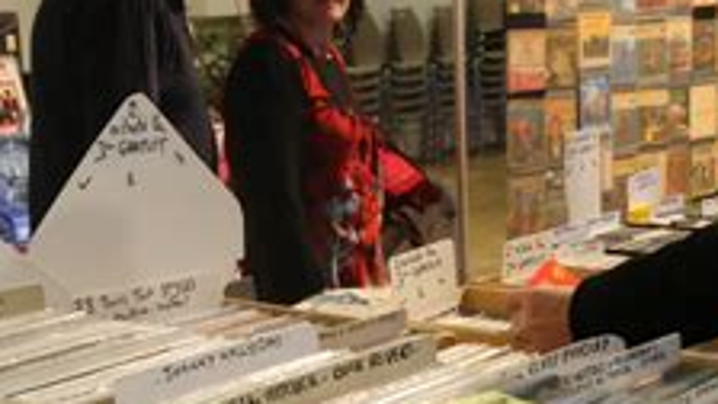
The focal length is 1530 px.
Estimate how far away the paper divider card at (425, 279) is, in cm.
210.4
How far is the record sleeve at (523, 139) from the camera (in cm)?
389.1
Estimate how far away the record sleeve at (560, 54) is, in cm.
394.7
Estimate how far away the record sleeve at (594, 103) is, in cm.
409.0
